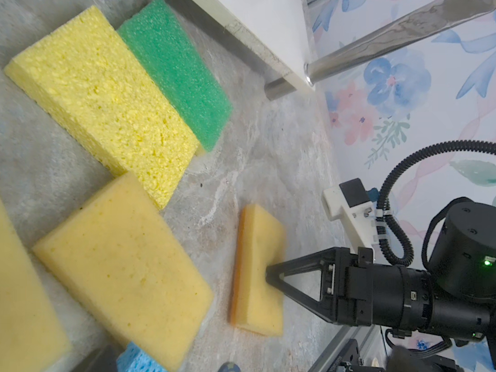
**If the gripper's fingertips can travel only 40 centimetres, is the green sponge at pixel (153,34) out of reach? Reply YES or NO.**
NO

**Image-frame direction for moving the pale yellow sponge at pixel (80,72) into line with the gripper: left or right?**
right

